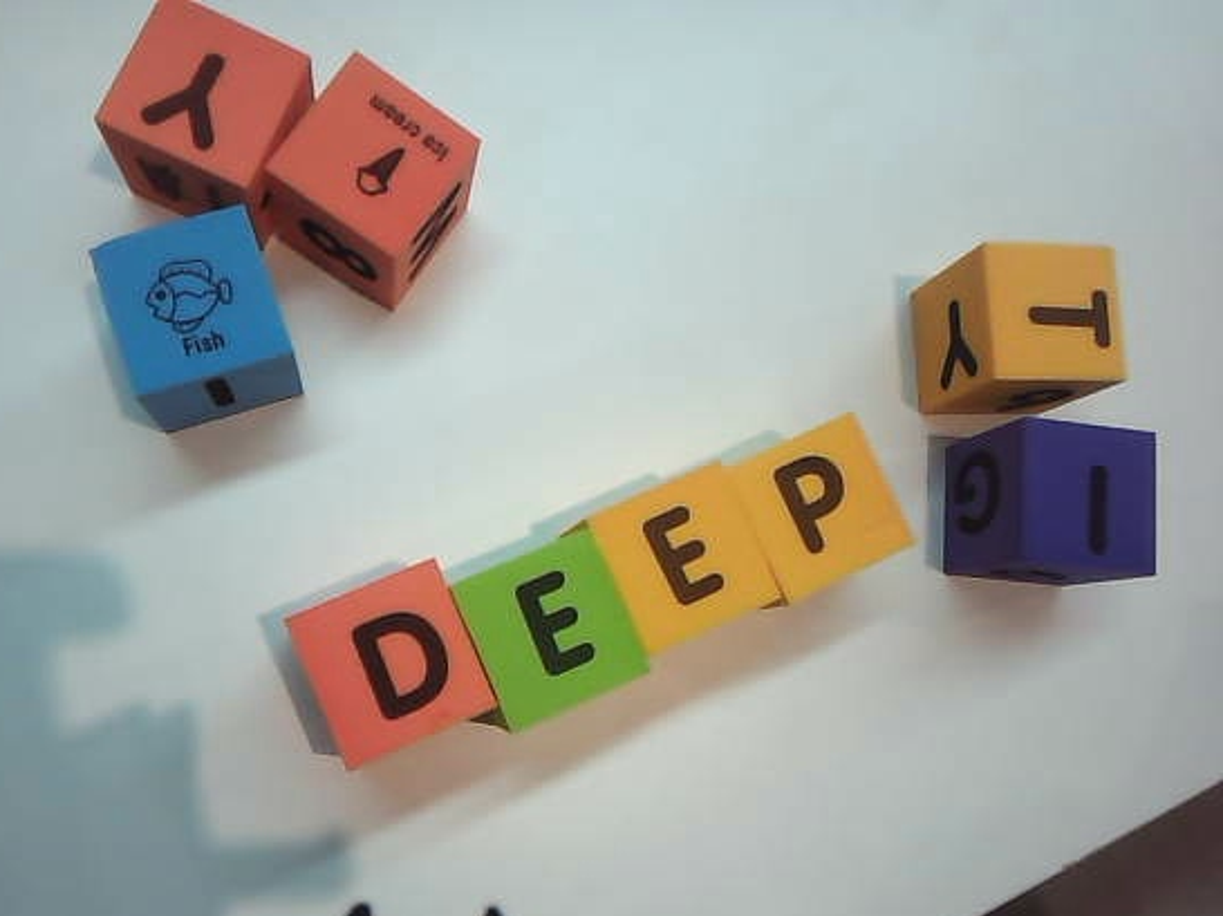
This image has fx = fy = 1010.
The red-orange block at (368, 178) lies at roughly 32.9 centimeters from the camera.
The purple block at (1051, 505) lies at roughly 35.1 centimeters from the camera.
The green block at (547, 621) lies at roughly 32.0 centimeters from the camera.
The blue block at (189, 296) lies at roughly 31.6 centimeters from the camera.
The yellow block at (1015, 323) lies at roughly 35.7 centimeters from the camera.
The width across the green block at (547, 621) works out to 4.8 centimeters.
